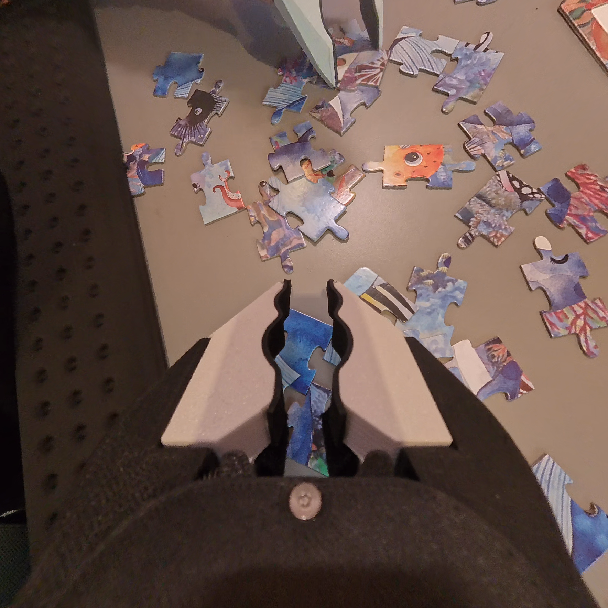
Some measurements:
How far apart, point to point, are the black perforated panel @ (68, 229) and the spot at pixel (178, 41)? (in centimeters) About 20.2 centimeters
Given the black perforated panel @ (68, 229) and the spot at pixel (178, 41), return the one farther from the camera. The spot at pixel (178, 41)
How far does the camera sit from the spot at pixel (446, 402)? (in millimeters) About 71 millimeters
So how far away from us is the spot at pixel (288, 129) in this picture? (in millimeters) About 221 millimeters
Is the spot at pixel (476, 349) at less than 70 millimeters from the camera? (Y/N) N
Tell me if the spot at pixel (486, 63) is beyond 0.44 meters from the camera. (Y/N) N
